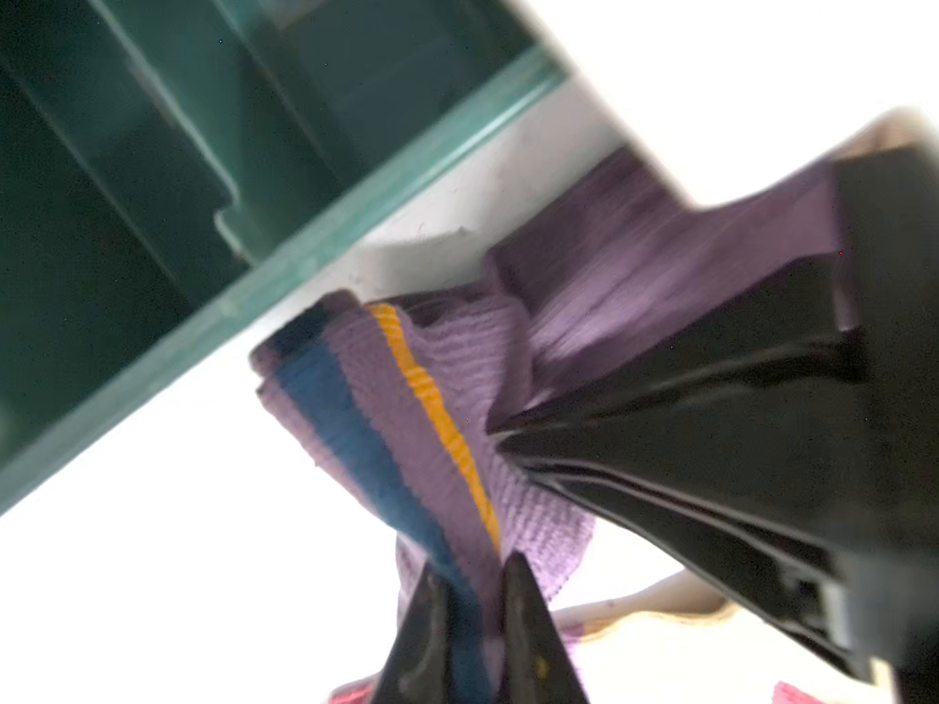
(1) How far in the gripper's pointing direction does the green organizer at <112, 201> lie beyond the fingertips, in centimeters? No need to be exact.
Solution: 8
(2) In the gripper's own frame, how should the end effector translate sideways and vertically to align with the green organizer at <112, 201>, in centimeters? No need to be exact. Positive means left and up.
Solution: 11, 5
